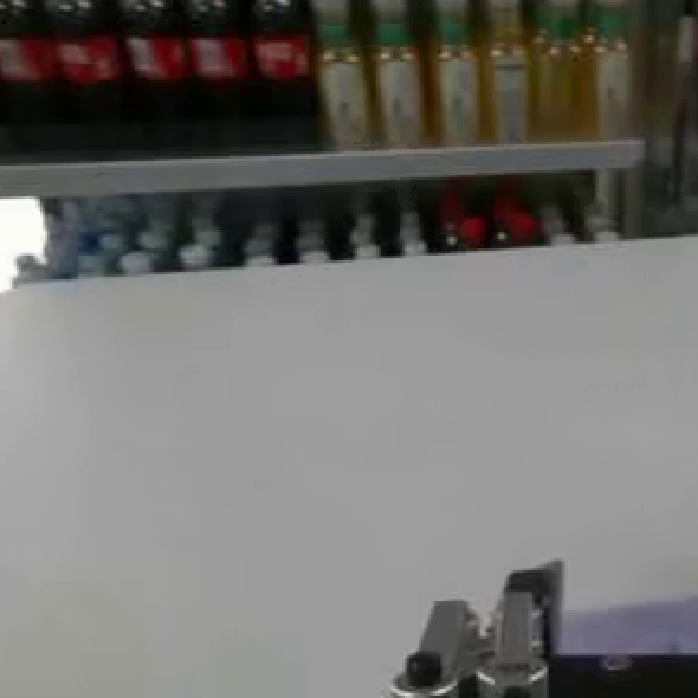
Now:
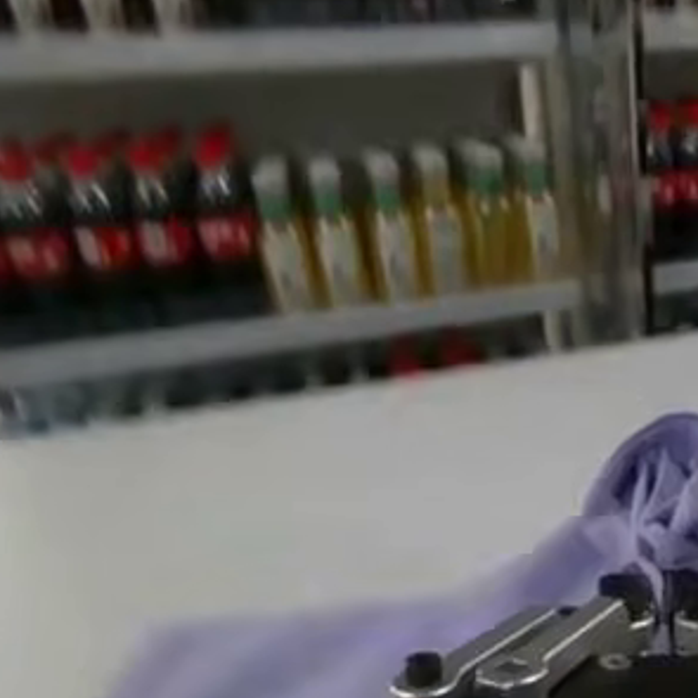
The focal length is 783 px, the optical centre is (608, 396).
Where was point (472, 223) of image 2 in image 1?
[539, 67]
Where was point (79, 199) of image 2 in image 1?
[129, 0]
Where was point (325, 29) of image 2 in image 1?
out of view
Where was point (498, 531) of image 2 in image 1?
[588, 429]
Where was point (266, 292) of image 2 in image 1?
[322, 122]
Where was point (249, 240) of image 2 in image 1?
[307, 63]
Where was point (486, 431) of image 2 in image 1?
[568, 317]
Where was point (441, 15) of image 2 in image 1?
out of view
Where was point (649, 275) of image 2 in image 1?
out of view
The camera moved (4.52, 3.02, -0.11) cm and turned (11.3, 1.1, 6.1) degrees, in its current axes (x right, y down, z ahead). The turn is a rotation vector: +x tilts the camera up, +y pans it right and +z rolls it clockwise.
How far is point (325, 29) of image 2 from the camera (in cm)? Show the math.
In image 1: out of view, so can't triangulate
Estimated depth ≈ 98.3 cm
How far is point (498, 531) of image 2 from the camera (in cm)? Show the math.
In image 1: (588, 429)
Lens distortion: small
With the camera's turn undone = (588, 429) rotated by (-11.3, -1.1, -6.1) degrees = (584, 590)
Parallax in x = 584 − 498 = 86 px
Pixels from centre = 584 − 608 = -24 px
Depth = (focal length × move right − pixels from centre × move ahead) ÷ parallax = (783 × 4.52 − (-24) × (-0.11)) ÷ 86 = (3539.16 − 2.64) ÷ 86 = 3536.52 ÷ 86 = 41.1 cm
